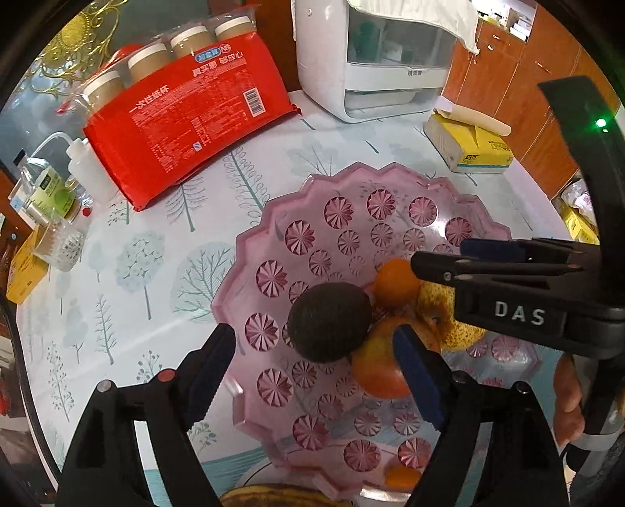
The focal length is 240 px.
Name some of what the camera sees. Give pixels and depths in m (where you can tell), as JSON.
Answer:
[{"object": "red apple", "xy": [385, 360], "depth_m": 0.148}, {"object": "yellow tissue pack", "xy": [468, 146], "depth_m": 0.258}, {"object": "yellow pear", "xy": [437, 312], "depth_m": 0.164}, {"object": "dark avocado", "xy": [330, 321], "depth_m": 0.157}, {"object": "white appliance", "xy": [371, 58]}, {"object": "pink faceted fruit bowl", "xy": [273, 218], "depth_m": 0.189}]

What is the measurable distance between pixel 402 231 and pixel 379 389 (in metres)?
0.15

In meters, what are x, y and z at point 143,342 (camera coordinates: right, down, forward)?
(-0.184, 0.086, 0.206)

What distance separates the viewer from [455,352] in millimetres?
189

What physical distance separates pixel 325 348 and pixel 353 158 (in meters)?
0.26

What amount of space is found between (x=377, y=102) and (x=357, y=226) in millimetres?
258

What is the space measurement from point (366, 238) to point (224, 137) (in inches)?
9.14

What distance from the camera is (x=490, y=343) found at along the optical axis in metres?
0.17

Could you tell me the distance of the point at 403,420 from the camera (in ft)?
0.51

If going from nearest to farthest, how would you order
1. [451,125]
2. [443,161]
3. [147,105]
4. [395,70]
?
[147,105]
[395,70]
[451,125]
[443,161]

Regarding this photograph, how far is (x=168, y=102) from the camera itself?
20.2 cm

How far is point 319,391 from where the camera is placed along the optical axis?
0.17m

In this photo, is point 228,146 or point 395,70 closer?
point 395,70

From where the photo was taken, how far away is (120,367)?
7.55 inches

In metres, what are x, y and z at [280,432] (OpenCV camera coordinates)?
(-0.020, 0.111, 0.129)

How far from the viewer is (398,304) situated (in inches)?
7.39

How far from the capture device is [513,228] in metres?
0.26

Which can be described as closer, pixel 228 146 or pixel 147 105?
pixel 147 105
